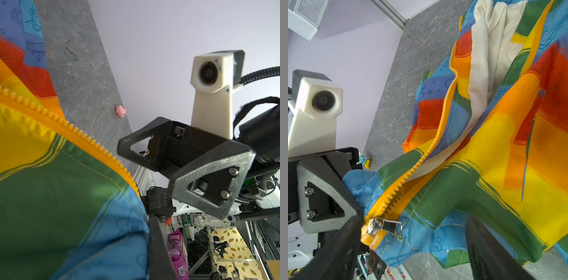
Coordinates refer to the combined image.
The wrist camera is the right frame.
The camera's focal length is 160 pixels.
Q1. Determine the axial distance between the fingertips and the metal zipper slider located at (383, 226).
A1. 0.9 centimeters from the fingertips.

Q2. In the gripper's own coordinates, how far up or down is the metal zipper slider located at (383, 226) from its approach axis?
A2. You need 1.5 centimeters down.

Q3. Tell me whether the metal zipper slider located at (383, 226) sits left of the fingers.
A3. yes

